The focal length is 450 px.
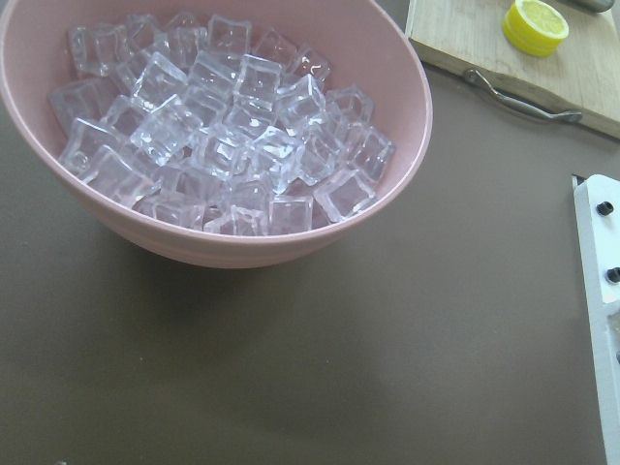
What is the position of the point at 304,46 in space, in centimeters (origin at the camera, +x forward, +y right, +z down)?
(25.4, -0.3, -10.6)

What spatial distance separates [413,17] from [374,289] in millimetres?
236

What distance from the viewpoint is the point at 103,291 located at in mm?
215

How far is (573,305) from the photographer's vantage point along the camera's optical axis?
29.5 cm

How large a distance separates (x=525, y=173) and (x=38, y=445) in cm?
33.3

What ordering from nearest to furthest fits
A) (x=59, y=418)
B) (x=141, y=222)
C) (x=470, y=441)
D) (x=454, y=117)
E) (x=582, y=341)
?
(x=141, y=222) < (x=59, y=418) < (x=470, y=441) < (x=582, y=341) < (x=454, y=117)

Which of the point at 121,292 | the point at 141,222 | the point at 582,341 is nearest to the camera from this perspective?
the point at 141,222

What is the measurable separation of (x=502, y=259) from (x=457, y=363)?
0.080 meters

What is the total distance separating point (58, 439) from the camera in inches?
7.40

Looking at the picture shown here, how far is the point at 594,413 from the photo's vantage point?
26.8cm

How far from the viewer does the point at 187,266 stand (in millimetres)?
231

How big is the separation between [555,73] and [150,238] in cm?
37.8

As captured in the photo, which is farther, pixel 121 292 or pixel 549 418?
pixel 549 418

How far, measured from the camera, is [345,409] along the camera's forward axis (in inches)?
8.93

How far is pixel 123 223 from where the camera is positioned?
153 mm

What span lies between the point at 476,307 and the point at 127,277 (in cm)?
19.8

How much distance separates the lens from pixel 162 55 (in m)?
0.224

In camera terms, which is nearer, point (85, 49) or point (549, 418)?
point (85, 49)

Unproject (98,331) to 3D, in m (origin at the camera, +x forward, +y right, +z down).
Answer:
(0.208, -0.098, 0.045)

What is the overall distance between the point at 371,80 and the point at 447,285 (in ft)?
0.417

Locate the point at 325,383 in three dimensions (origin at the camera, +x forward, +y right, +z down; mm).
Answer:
(229, 8, 75)

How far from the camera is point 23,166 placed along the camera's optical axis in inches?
8.96

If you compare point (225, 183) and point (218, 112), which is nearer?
point (225, 183)
